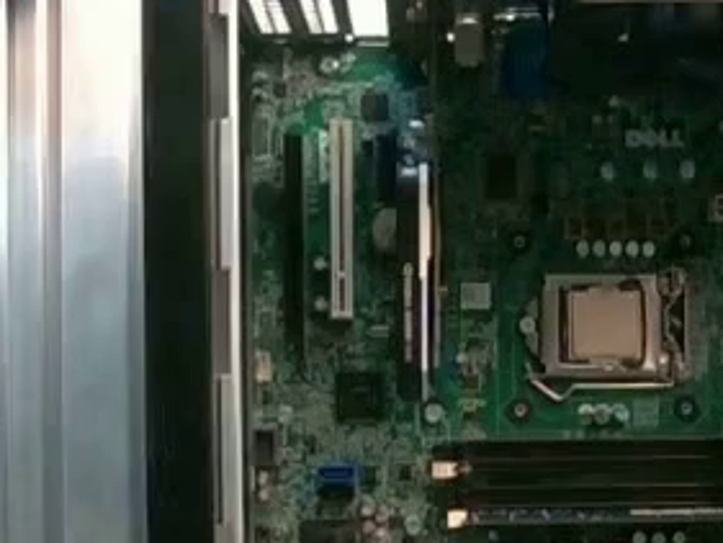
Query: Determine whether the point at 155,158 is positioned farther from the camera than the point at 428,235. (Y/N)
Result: N
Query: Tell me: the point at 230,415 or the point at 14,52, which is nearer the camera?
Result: The point at 230,415
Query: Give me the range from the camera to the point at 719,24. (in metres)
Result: 0.348m
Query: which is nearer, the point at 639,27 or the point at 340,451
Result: The point at 639,27
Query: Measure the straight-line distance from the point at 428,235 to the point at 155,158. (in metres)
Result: 0.117m
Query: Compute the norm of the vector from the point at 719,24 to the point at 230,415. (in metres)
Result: 0.209m
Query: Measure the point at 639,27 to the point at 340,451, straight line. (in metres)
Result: 0.217m
